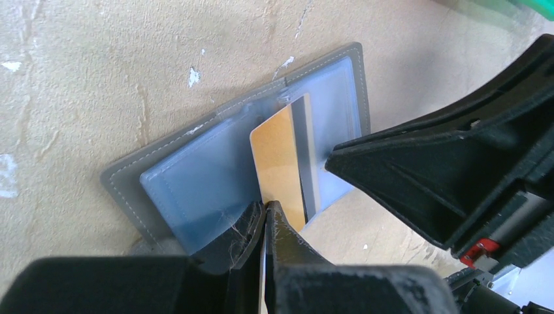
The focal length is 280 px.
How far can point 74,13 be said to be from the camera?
10.3 centimetres

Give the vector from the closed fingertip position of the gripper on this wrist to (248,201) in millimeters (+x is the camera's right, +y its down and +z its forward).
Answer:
(-11, 0, 16)

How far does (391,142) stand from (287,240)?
86mm

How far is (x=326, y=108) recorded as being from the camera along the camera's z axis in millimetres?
176

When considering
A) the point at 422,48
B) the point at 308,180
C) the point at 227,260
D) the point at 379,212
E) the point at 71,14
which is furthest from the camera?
the point at 379,212

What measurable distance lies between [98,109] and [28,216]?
5.2cm

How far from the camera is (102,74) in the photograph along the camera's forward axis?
4.44 inches

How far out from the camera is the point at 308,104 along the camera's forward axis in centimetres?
16.4

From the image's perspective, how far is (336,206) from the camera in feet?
0.717

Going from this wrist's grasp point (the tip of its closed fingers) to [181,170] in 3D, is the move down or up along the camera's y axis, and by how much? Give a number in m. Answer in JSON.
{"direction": "up", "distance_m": 0.020}

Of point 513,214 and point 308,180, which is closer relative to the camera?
point 513,214

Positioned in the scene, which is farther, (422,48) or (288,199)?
(422,48)

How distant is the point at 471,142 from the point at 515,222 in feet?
0.126

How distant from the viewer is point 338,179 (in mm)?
198

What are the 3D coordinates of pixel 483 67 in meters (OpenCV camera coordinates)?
(0.202, -0.092, 0.277)

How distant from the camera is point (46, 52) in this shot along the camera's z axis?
0.102 meters

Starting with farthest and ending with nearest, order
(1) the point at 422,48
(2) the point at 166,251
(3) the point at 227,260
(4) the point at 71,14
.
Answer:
(1) the point at 422,48 → (2) the point at 166,251 → (4) the point at 71,14 → (3) the point at 227,260

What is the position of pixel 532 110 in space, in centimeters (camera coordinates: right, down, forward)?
(9.8, -1.9, 10.9)

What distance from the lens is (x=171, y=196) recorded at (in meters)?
0.140

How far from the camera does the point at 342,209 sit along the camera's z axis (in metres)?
0.223

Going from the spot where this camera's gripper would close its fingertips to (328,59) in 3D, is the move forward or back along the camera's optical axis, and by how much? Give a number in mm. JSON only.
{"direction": "forward", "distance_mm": 23}

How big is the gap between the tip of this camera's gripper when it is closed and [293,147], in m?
0.035

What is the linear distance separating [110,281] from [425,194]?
0.150 meters

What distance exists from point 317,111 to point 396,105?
0.085m

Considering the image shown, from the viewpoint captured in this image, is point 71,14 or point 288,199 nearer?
point 71,14

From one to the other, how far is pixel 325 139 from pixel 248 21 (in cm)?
8.2

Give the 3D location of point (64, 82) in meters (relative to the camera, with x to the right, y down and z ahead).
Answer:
(-0.083, -0.030, 0.107)
